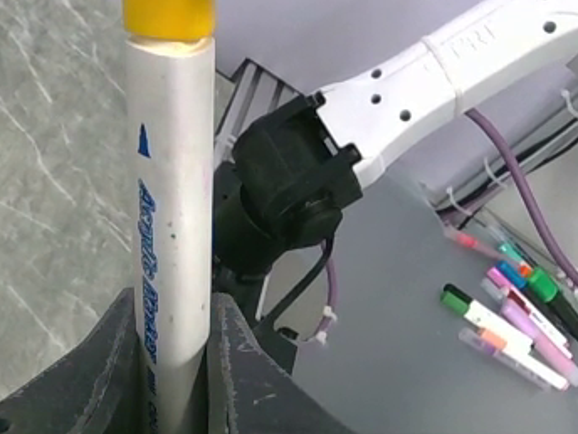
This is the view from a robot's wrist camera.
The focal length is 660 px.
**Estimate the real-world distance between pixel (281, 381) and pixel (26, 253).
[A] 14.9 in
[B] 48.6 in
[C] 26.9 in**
A

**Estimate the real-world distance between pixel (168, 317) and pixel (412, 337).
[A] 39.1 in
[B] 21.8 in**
B

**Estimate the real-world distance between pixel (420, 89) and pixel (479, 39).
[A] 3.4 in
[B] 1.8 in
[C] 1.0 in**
B

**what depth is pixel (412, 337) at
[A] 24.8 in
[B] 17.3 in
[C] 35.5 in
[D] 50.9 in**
A

